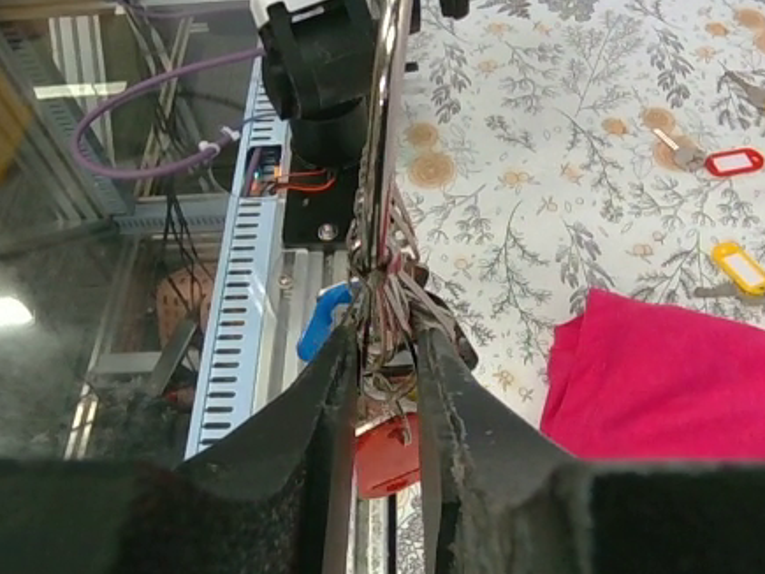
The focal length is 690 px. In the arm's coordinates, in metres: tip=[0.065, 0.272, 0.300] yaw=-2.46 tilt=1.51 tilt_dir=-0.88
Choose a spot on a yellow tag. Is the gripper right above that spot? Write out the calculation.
Yellow tag: at (732, 259)
Going straight down, the gripper lands at: (392, 359)
Offset right in the image ≈ 0.225 m
Offset up in the image ≈ 0.220 m
Image right, in the arm's axes = (cos(yaw), sin(yaw)) = (cos(-2.46), sin(-2.46)) = (-0.777, -0.630)
Image up, in the arm's axes = (-sin(yaw), cos(yaw)) = (0.630, -0.777)
Move = offset right × image right + offset up × image up = 0.225 × (-0.777, -0.630) + 0.220 × (0.630, -0.777) = (-0.036, -0.313) m
New position = tip + move = (0.065, 0.272) + (-0.036, -0.313) = (0.029, -0.041) m
Distance to move = √((-0.036)² + (-0.313)²) = 0.315 m
Lined up (within 0.02 m)? 0.315 ≥ 0.02, so no
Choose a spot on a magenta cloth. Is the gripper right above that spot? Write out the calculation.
Magenta cloth: at (655, 382)
Going straight down, the gripper lands at: (392, 359)
Offset right in the image ≈ 0.143 m
Offset up in the image ≈ 0.116 m (as if seen from straight overhead; perspective puts the point's pixel below the landing spot)
Image right, in the arm's axes = (cos(yaw), sin(yaw)) = (cos(-2.46), sin(-2.46)) = (-0.777, -0.630)
Image up, in the arm's axes = (-sin(yaw), cos(yaw)) = (0.630, -0.777)
Move = offset right × image right + offset up × image up = 0.143 × (-0.777, -0.630) + 0.116 × (0.630, -0.777) = (-0.038, -0.180) m
New position = tip + move = (0.065, 0.272) + (-0.038, -0.180) = (0.027, 0.092) m
Distance to move = √((-0.038)² + (-0.180)²) = 0.184 m
Lined up (within 0.02 m)? 0.184 ≥ 0.02, so no
